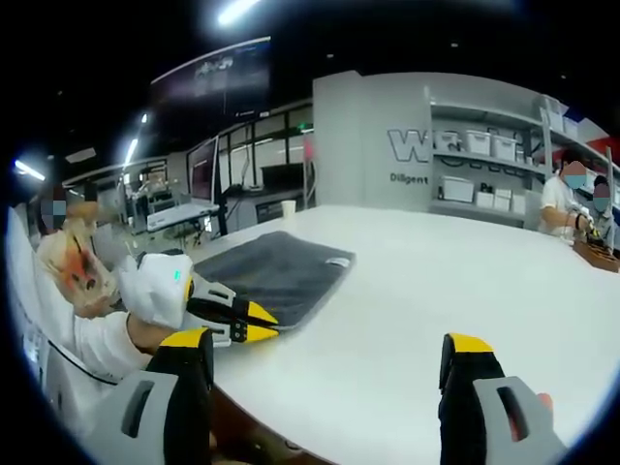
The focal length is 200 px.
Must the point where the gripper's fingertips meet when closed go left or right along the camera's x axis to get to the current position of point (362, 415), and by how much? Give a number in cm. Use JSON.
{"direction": "right", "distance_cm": 3.0}

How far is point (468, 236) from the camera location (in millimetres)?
660

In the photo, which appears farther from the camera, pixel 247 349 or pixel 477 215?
pixel 477 215

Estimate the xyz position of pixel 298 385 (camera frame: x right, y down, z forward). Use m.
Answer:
(-0.025, 0.158, 0.185)

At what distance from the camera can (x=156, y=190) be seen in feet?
9.819

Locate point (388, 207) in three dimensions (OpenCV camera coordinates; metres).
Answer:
(0.966, -0.486, 2.780)

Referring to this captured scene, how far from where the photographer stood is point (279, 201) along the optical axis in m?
2.569

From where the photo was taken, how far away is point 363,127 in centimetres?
256.1

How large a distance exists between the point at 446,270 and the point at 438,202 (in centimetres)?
192.5

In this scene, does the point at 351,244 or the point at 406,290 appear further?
the point at 351,244

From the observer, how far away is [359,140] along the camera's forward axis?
8.511 ft

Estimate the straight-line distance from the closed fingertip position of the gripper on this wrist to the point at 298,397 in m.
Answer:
0.121

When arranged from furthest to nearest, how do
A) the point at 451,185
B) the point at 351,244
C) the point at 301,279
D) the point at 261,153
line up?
the point at 261,153 → the point at 451,185 → the point at 351,244 → the point at 301,279

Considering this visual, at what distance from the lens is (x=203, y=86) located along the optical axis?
48.8cm

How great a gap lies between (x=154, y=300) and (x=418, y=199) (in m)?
2.897

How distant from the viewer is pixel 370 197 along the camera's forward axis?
112.33 inches

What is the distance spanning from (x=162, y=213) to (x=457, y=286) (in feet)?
3.232

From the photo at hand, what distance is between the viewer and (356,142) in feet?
8.598

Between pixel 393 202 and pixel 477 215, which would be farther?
pixel 393 202

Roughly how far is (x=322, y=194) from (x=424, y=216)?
2241 millimetres

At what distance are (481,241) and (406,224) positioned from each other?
1.135ft

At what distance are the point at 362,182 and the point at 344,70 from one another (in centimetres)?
182.7

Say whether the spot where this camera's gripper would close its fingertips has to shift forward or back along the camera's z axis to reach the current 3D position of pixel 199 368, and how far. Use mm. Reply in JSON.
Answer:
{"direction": "back", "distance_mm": 65}

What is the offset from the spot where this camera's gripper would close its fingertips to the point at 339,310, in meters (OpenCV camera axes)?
(0.018, 0.056, 0.191)

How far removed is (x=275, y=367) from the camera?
0.685ft

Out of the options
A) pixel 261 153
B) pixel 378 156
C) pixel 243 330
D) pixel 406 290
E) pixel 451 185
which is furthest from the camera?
pixel 261 153

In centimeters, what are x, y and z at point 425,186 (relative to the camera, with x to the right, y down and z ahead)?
(141.0, -74.8, 243.5)
